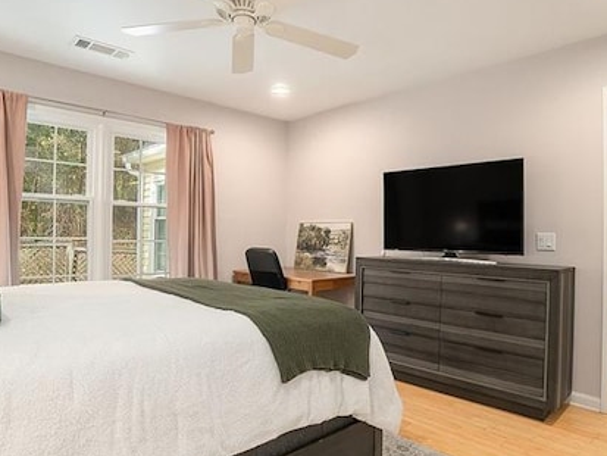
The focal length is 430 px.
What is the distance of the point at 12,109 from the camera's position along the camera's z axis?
11.0ft

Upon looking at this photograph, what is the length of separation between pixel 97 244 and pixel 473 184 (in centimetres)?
322

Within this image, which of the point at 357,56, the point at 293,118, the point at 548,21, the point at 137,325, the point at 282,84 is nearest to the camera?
the point at 137,325

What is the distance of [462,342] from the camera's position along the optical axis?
3.07 metres

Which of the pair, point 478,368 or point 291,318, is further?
point 478,368

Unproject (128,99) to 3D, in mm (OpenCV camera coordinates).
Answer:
(-1598, -1182, 4008)

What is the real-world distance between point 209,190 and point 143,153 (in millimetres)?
707

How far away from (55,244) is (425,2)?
3.38 metres

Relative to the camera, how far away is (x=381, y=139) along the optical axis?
420 centimetres

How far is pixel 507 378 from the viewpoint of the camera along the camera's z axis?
9.35 ft

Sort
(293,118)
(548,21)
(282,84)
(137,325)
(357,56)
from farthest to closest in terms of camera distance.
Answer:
(293,118), (282,84), (357,56), (548,21), (137,325)

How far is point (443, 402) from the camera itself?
9.97ft

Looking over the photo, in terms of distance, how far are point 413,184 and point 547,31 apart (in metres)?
1.44

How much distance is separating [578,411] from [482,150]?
1.99 meters

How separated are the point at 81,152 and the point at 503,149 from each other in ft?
11.7

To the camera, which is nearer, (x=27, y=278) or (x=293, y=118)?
(x=27, y=278)

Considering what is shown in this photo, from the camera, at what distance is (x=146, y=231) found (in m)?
4.25

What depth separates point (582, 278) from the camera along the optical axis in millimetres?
2923

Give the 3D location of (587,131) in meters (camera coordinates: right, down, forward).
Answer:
(1.96, -0.67, 2.90)

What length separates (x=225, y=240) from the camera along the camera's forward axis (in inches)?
184

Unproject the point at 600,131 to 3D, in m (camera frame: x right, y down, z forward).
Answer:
(2.01, -0.65, 2.84)

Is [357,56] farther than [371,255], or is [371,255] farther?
[371,255]

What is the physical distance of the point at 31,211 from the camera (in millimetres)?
3613
